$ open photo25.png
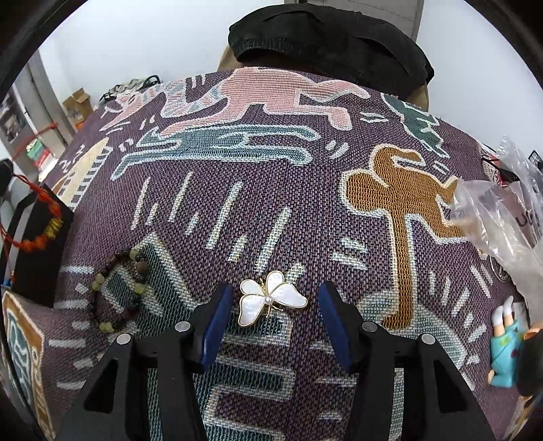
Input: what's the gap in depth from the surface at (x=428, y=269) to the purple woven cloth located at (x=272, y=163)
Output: approximately 5.0cm
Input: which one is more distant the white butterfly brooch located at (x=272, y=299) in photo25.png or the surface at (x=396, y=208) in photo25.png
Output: the surface at (x=396, y=208) in photo25.png
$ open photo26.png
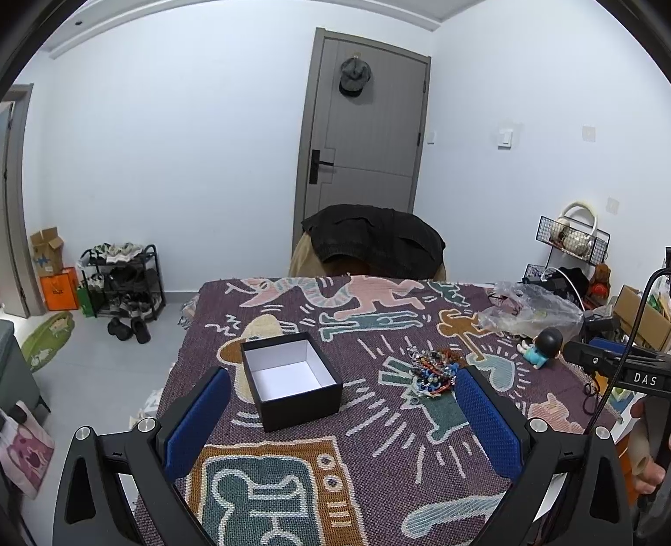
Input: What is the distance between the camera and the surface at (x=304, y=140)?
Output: approximately 161.1cm
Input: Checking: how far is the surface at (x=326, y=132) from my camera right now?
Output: approximately 162.5cm
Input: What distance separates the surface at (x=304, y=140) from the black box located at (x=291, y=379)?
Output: approximately 162.0cm
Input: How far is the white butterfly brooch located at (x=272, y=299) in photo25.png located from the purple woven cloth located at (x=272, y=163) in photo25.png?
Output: approximately 11.6cm
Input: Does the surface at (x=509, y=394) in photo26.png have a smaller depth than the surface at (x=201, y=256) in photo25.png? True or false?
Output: false
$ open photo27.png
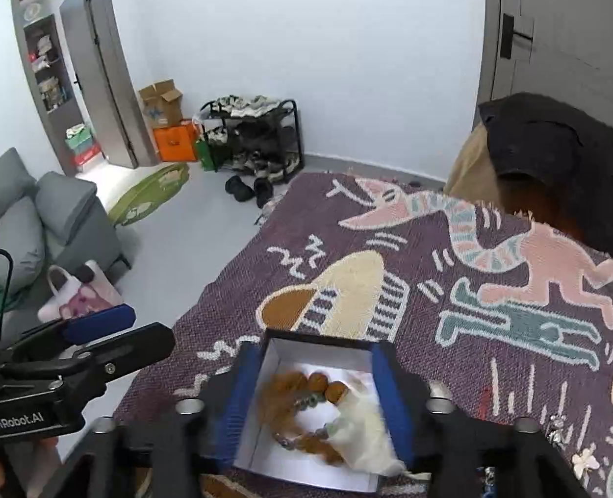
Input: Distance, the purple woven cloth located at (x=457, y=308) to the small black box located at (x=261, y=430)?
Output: approximately 23.4cm
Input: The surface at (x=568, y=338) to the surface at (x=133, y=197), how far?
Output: approximately 249.2cm
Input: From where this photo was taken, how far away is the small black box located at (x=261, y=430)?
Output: approximately 20.5cm
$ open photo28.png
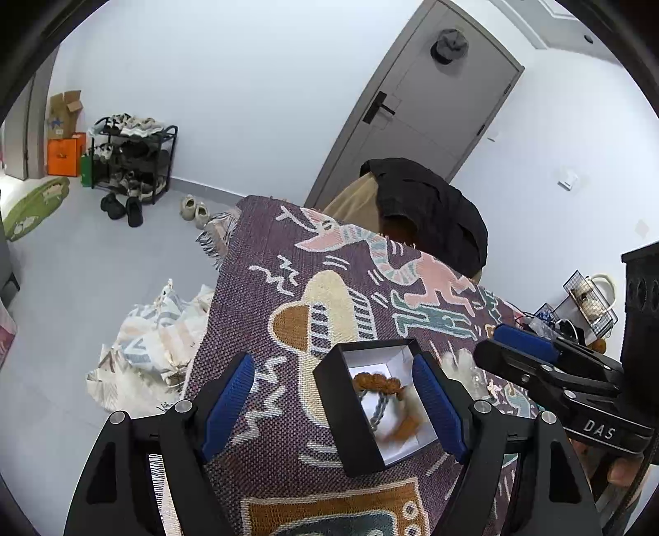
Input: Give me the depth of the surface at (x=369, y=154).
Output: approximately 149.9cm
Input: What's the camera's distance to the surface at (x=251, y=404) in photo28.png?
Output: approximately 19.7cm
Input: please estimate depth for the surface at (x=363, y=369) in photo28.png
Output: approximately 26.9cm
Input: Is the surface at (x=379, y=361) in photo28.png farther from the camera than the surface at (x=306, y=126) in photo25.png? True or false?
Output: true
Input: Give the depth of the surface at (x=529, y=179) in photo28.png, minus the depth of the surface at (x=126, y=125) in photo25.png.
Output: 75.8cm
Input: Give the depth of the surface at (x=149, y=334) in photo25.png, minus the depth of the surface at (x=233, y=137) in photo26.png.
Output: -139.7cm
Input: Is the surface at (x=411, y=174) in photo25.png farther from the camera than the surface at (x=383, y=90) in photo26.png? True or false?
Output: false
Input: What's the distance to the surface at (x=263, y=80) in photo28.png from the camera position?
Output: approximately 108.3cm
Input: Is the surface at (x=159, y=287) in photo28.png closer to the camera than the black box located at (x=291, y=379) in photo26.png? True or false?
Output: false
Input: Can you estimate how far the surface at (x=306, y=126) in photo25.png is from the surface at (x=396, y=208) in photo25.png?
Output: approximately 13.0cm
